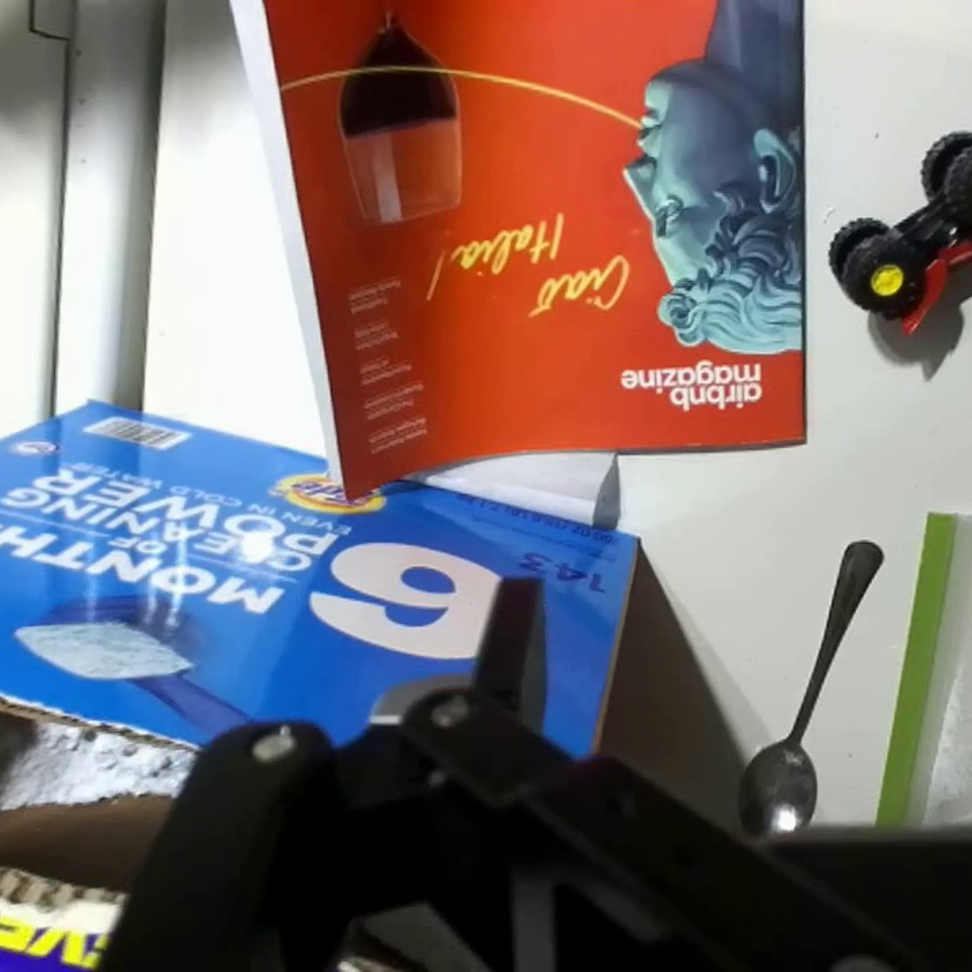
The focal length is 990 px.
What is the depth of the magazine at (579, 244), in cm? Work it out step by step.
Actual size ~ 21.9 cm
Edges: (286, 247), (803, 242)
Size in the image = sqrt((803 - 286)**2 + (247 - 242)**2) = 517 px
Distance = focal length * actual size / size in the image = 990 * 21.9 / 517 = 41.9 cm
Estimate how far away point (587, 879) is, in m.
0.085
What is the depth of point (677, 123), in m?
0.428
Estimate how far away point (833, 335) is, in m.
0.462
